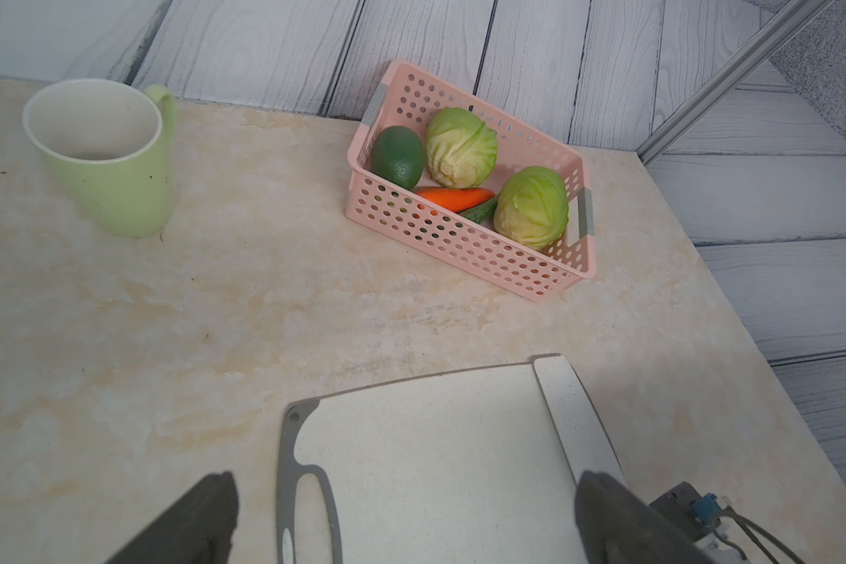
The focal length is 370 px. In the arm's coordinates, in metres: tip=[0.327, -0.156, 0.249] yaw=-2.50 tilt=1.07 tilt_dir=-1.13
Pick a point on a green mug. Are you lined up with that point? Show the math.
Green mug: at (98, 128)
Going straight down, the gripper lands at: (293, 505)
Offset right in the image ≈ -0.195 m
Offset up in the image ≈ 0.237 m
Image right, in the arm's axes = (cos(yaw), sin(yaw)) = (cos(-2.50), sin(-2.50)) = (-0.801, -0.598)
Image up, in the arm's axes = (-sin(yaw), cos(yaw)) = (0.598, -0.801)
Move = offset right × image right + offset up × image up = -0.195 × (-0.801, -0.598) + 0.237 × (0.598, -0.801) = (0.298, -0.073) m
Target = tip + move = (0.327, -0.156) + (0.298, -0.073) = (0.625, -0.229) m
Length of the move = √(0.298² + (-0.073)²) = 0.307 m
Lined up (within 0.02 m)? 0.307 ≥ 0.02, so no
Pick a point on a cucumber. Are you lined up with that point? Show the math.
Cucumber: at (483, 207)
Going straight down, the gripper lands at: (293, 505)
Offset right in the image ≈ 0.193 m
Offset up in the image ≈ 0.308 m
Image right, in the arm's axes = (cos(yaw), sin(yaw)) = (cos(-2.50), sin(-2.50)) = (-0.801, -0.598)
Image up, in the arm's axes = (-sin(yaw), cos(yaw)) = (0.598, -0.801)
Move = offset right × image right + offset up × image up = 0.193 × (-0.801, -0.598) + 0.308 × (0.598, -0.801) = (0.030, -0.362) m
Target = tip + move = (0.327, -0.156) + (0.030, -0.362) = (0.357, -0.518) m
Length of the move = √(0.030² + (-0.362)²) = 0.363 m
Lined up (within 0.02 m)? 0.363 ≥ 0.02, so no
